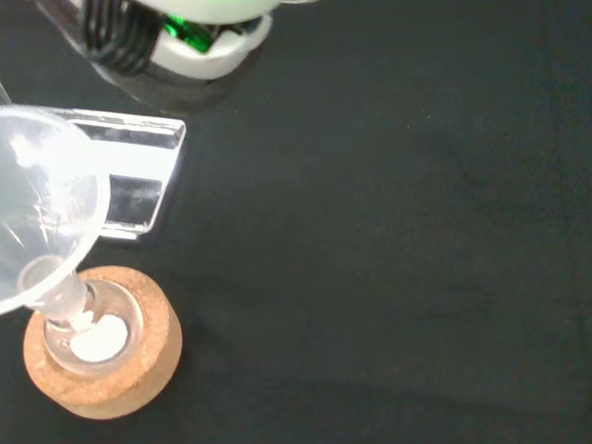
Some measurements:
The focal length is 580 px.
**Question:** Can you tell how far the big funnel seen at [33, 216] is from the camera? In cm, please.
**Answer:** 25.5 centimetres

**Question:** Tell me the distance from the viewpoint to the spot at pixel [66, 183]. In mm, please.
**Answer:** 242 millimetres

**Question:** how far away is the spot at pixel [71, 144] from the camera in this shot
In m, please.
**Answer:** 0.236 metres

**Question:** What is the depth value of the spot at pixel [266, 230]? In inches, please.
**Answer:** 15.3 inches

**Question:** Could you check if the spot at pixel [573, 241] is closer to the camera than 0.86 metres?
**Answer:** yes

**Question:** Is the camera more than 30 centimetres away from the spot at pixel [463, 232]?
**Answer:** yes

